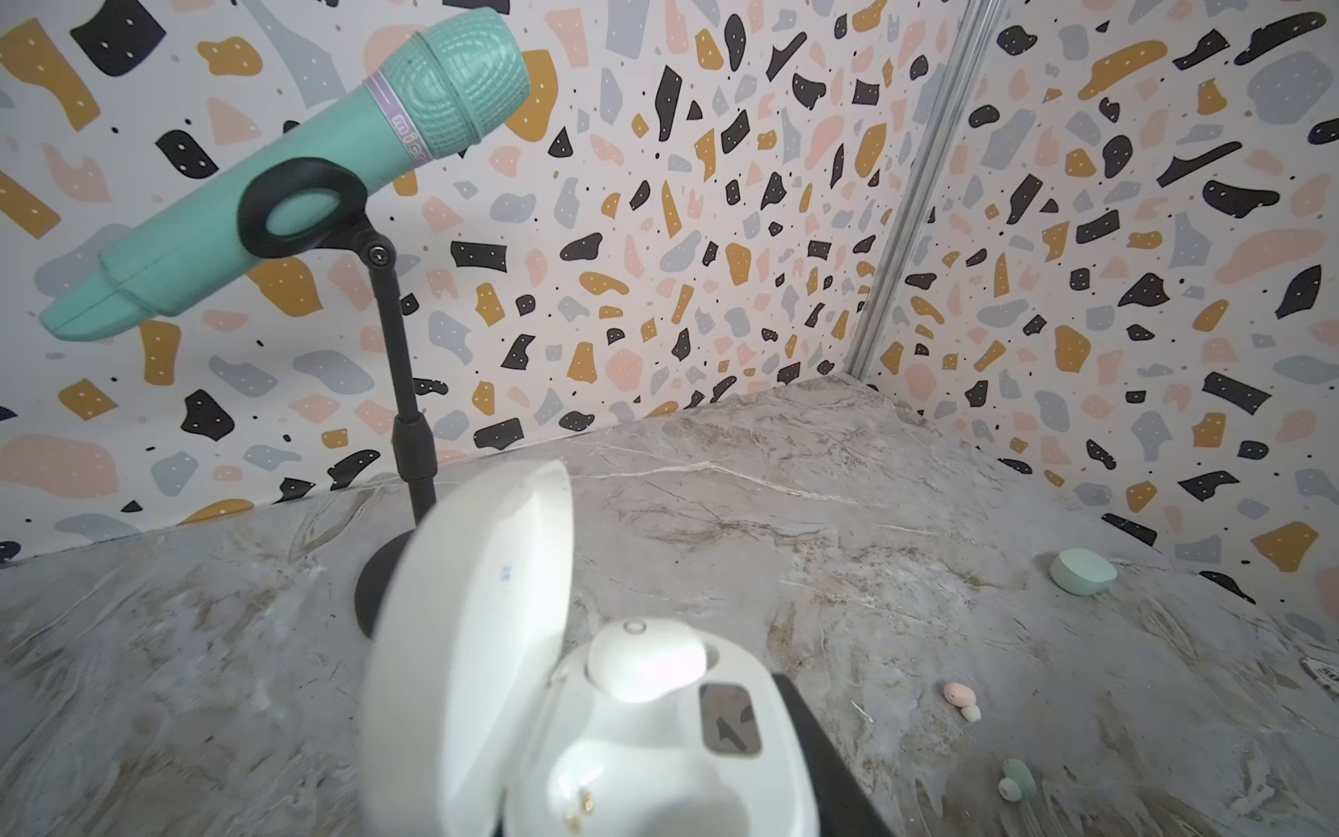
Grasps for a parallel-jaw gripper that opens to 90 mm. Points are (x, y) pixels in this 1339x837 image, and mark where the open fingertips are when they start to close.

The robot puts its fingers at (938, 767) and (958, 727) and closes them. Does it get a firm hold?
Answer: No

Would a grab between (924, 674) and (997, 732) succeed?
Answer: Yes

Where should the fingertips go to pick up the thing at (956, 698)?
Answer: [[948, 724], [964, 679]]

